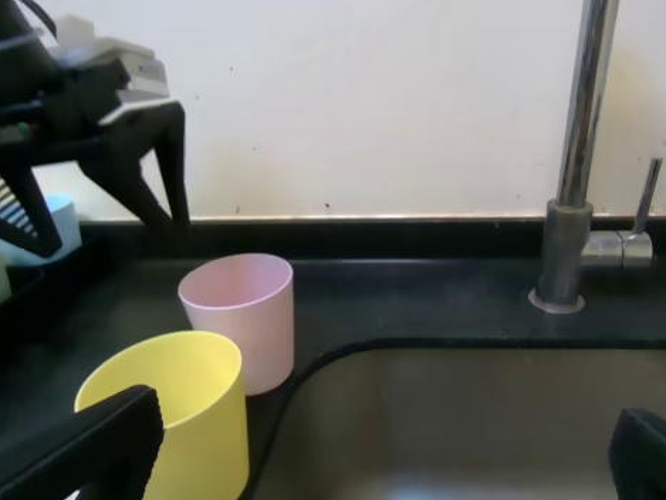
If you read the image row by row starting at the bottom edge, which of the yellow cup seen at x=186, y=362 or the faucet seen at x=575, y=247 comes up first?
the yellow cup

Could the gripper sweep through the whole right half of the photo and hit the yellow cup seen at x=186, y=362?
no

Which is horizontally closer to the image's left edge, the faucet seen at x=575, y=247 or the yellow cup seen at x=186, y=362?
the yellow cup

If the photo is rotated 90 degrees clockwise, which ends up farther right: the yellow cup seen at x=186, y=362 or the faucet seen at x=575, y=247?
the faucet

